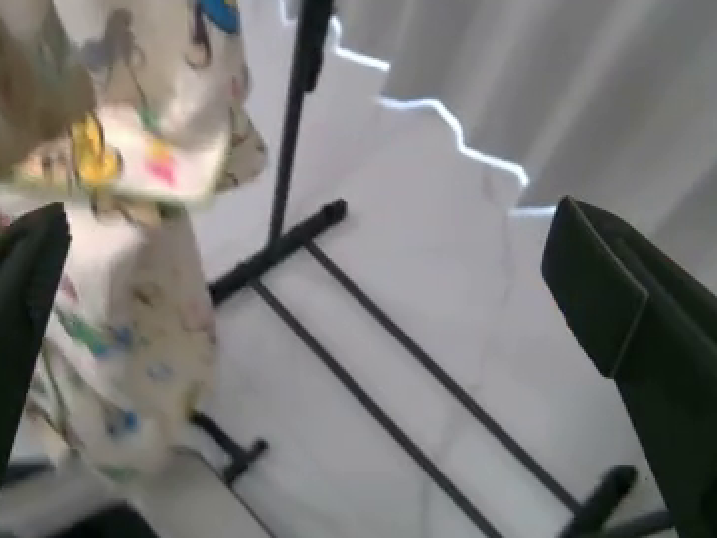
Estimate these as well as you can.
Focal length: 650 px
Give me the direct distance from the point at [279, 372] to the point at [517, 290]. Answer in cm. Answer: 53.6 cm
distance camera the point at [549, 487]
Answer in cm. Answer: 119.8 cm
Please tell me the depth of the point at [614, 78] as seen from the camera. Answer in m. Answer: 1.263 m
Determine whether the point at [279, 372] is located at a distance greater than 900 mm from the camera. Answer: yep
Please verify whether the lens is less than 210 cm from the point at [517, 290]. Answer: yep
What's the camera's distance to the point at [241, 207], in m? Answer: 1.376 m
